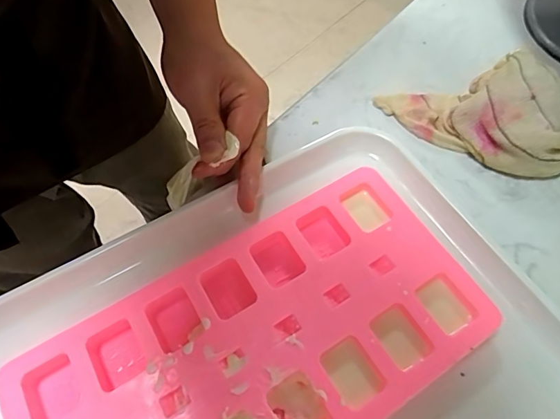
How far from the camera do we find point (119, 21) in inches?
22.02

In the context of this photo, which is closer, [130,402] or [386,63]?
[130,402]

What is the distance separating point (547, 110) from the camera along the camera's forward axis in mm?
338

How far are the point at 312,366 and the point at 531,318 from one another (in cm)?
15.4

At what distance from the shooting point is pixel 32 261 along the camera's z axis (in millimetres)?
643

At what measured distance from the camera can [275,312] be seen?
0.922 feet

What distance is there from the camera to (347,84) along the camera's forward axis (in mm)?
413

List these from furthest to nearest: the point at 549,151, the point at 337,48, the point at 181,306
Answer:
the point at 337,48, the point at 549,151, the point at 181,306

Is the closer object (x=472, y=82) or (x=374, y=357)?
(x=374, y=357)

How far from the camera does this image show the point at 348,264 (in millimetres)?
297

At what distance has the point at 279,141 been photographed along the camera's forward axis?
1.254 feet

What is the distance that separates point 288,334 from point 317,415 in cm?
5.1

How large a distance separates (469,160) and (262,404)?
266 mm

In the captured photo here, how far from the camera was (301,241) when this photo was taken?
0.30 metres

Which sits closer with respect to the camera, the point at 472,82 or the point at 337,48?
the point at 472,82

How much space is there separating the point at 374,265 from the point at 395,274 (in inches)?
0.62

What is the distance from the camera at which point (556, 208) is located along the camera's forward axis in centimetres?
35.2

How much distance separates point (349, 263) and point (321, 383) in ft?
0.27

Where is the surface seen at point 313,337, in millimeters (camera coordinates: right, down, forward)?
(22, 81, 270)

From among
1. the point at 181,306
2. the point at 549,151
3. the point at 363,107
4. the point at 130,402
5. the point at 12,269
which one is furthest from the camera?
the point at 12,269

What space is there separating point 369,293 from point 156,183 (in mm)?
470

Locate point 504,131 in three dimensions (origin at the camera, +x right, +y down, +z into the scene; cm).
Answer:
(18.7, -6.5, 33.9)

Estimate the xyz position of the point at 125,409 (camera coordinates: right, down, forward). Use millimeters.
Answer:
(-90, 117, 256)
